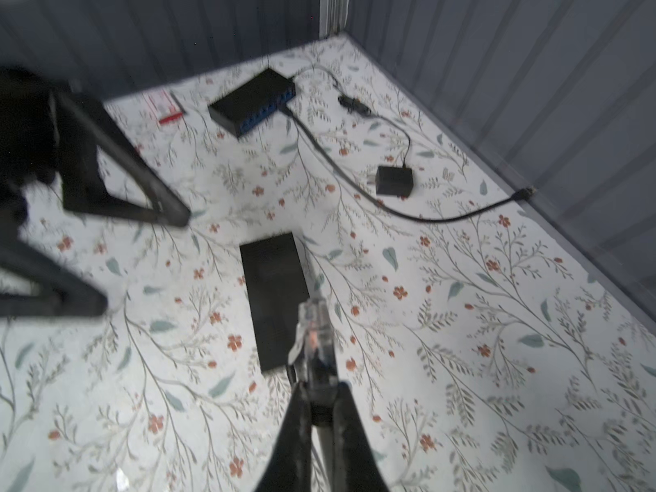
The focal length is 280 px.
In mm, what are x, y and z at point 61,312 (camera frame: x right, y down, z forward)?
(-98, 23, 100)

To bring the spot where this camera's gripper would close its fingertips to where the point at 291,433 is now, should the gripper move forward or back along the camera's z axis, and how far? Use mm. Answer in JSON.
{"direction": "back", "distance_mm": 26}

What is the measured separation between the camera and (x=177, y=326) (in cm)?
30.9

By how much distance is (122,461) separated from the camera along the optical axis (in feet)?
0.833

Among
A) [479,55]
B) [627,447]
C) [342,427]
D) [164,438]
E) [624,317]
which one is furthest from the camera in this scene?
[479,55]

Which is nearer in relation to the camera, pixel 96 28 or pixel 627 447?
pixel 627 447

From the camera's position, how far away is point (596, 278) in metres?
0.368

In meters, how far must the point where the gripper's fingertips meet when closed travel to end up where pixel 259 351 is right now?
0.201

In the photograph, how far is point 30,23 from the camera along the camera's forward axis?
0.396 meters

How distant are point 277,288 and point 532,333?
30.1cm

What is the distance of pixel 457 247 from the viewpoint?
1.237ft

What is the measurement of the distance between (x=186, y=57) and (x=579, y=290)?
75.0 centimetres

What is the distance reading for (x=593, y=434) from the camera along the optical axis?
0.288 m

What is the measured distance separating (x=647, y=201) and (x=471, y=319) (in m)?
0.239

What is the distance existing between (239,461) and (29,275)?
0.246m

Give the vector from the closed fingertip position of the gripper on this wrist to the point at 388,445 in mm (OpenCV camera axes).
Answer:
(61, 132, 177)

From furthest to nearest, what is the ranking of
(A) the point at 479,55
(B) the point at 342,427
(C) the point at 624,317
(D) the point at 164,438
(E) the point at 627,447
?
(A) the point at 479,55
(C) the point at 624,317
(E) the point at 627,447
(D) the point at 164,438
(B) the point at 342,427

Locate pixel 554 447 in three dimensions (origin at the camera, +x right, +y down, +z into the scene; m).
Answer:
(0.223, 0.186, 0.280)

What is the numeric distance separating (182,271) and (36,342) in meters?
0.157

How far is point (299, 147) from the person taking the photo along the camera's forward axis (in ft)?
1.455

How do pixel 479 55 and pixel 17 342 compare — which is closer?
pixel 17 342

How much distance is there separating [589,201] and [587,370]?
0.204m

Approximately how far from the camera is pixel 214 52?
0.563 m

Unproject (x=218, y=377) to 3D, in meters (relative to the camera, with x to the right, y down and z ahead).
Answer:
(-0.115, 0.128, 0.289)

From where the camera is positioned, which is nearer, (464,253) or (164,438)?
(164,438)

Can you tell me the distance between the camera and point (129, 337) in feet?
0.989

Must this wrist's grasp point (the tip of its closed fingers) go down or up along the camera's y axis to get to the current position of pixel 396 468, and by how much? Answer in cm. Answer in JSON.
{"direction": "down", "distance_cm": 14.6}
